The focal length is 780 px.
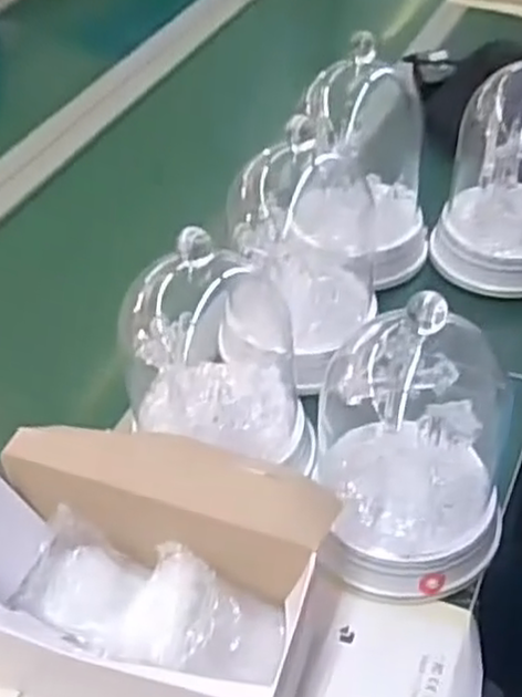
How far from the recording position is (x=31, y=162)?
1.063m

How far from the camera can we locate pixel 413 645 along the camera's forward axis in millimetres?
509

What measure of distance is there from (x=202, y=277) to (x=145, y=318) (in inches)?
1.95

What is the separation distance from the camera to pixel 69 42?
160.0cm

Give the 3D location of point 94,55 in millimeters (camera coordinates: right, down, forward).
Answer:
(-305, -517, 1643)

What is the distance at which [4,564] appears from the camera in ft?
1.675

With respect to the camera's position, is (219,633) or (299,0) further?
(299,0)

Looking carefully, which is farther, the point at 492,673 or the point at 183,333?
the point at 492,673

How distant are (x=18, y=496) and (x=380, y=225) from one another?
46.4 centimetres

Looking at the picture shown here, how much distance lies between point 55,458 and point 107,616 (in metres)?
0.112

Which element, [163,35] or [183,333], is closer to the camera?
[183,333]

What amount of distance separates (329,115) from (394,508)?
1.312ft

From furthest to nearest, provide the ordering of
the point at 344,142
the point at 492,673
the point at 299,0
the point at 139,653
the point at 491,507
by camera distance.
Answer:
the point at 299,0 → the point at 492,673 → the point at 344,142 → the point at 491,507 → the point at 139,653

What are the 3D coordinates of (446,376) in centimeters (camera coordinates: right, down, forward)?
(12.9, 2.3, 54.4)

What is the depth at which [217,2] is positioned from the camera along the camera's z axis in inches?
56.61

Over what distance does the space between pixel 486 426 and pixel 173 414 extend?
0.762 ft

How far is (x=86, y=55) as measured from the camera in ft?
5.335

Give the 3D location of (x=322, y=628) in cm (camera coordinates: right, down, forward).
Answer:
(4.4, 19.9, 52.3)

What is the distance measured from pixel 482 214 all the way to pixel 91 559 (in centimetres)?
52.8

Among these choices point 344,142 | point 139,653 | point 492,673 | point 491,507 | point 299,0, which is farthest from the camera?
point 299,0

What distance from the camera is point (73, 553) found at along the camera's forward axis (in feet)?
1.627

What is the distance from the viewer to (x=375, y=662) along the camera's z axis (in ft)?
1.647

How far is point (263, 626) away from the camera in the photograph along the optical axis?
484 mm
